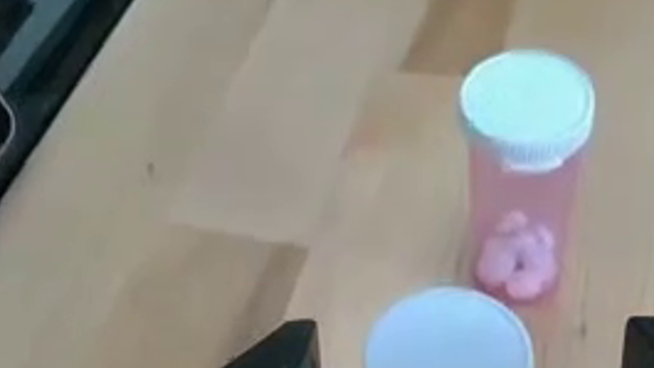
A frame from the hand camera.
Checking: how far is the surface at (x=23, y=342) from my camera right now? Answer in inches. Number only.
8
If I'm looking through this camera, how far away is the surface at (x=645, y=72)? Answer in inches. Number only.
9
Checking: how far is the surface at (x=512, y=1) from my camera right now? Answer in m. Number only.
0.27
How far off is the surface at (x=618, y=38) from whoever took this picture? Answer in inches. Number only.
10
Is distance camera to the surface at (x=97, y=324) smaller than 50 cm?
Yep
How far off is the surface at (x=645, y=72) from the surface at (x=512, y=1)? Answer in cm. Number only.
5
